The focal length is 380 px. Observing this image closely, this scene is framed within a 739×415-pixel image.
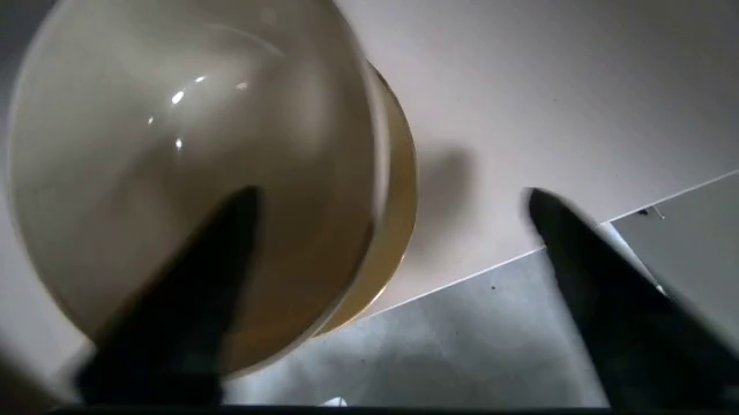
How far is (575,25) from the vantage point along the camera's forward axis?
0.570 feet

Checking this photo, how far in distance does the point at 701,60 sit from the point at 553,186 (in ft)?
0.256

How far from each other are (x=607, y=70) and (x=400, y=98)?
0.096m

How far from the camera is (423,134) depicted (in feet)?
0.632

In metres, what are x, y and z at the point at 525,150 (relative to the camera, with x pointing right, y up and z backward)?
(0.075, 0.027, -0.180)

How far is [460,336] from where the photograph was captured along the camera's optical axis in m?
0.586

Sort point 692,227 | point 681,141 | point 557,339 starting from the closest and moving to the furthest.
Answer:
point 681,141 < point 692,227 < point 557,339

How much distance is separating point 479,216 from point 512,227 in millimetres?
16

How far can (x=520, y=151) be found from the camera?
18.1 cm

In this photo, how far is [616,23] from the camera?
0.170m

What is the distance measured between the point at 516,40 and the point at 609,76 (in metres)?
0.044

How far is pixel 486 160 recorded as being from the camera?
185mm

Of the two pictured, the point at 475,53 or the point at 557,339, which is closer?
the point at 475,53

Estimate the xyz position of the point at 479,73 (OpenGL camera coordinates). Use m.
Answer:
(0.054, 0.065, -0.185)

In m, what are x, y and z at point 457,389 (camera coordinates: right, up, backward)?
(0.139, -0.287, -0.590)

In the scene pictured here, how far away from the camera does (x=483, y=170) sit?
18.5 centimetres

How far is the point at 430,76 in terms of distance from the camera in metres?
0.192

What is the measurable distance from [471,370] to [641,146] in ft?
1.657

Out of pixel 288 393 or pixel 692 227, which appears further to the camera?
pixel 288 393

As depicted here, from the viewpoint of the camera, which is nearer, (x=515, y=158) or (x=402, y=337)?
(x=515, y=158)

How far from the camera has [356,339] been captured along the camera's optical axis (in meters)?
0.623

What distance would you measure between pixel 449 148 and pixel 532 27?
68 millimetres

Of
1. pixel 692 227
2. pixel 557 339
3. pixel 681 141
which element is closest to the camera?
pixel 681 141
